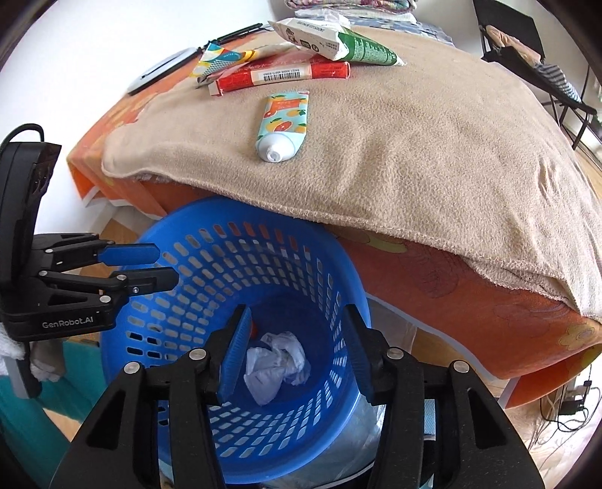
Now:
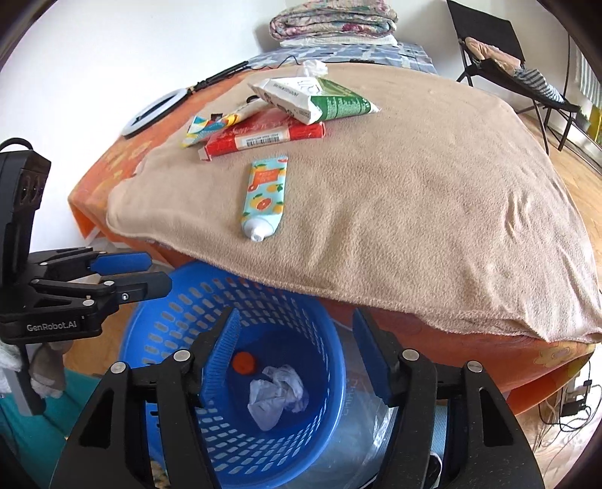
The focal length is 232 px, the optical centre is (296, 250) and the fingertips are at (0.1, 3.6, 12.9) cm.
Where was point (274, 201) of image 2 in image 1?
[296, 123]
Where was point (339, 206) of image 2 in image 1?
[370, 135]
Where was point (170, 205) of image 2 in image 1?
[172, 138]
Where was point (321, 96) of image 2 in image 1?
[349, 35]
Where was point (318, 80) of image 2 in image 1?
[343, 27]
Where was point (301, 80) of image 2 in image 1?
[326, 23]
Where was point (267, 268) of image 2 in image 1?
[284, 193]
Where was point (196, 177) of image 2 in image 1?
[204, 111]
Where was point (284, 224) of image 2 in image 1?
[306, 148]
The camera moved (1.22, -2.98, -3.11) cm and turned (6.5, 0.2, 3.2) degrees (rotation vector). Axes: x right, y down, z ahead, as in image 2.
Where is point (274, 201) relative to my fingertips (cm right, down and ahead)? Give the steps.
In image 1: (296, 123)
Lens distortion: too large to triangulate
Estimated depth ≈ 17.7 cm
Right of the camera = (x - centre x) · depth / focal length = (274 - 296) · 17.7 / 232 = -1.7 cm
Down from the camera = (y - centre y) · depth / focal length = (201 - 250) · 17.7 / 232 = -3.7 cm
From the fingertips = (right, down, depth) - fingertips = (-1.7, -3.7, 17.7) - (0.1, 3.6, 12.9) = (-1.8, -7.3, 4.8) cm
Between the fingers? no
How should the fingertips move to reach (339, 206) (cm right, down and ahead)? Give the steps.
In image 1: (370, 135)
Lens distortion: too large to triangulate
Estimated depth ≈ 17.7 cm
Right of the camera = (x - centre x) · depth / focal length = (339 - 296) · 17.7 / 232 = 3.3 cm
Down from the camera = (y - centre y) · depth / focal length = (206 - 250) · 17.7 / 232 = -3.4 cm
From the fingertips = (right, down, depth) - fingertips = (3.3, -3.4, 17.7) - (0.1, 3.6, 12.9) = (3.2, -7.0, 4.8) cm
Between the fingers? no
